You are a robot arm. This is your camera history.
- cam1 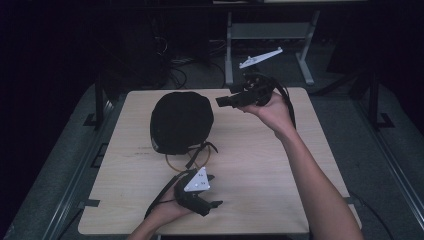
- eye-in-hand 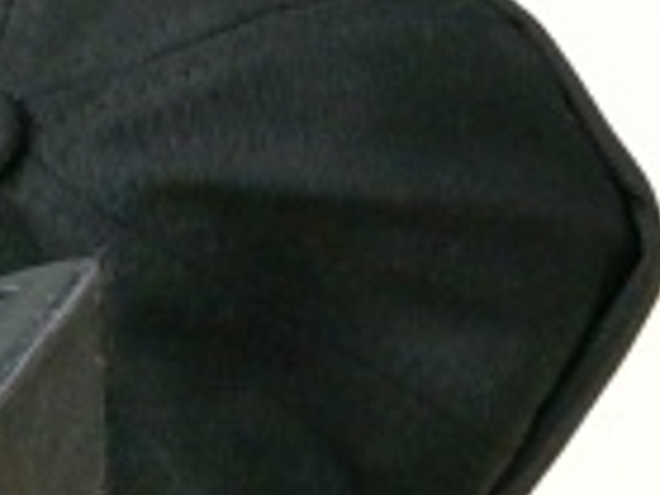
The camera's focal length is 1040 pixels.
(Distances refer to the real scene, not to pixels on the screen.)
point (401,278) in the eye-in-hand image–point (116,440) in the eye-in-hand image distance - 5.5 cm.
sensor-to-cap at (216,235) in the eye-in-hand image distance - 16.4 cm.
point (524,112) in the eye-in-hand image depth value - 18.8 cm.
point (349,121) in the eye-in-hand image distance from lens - 17.0 cm.
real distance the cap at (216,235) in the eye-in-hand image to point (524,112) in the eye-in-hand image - 6.3 cm.
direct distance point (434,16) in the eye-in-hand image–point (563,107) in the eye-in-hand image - 3.3 cm.
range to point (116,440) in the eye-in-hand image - 17.3 cm.
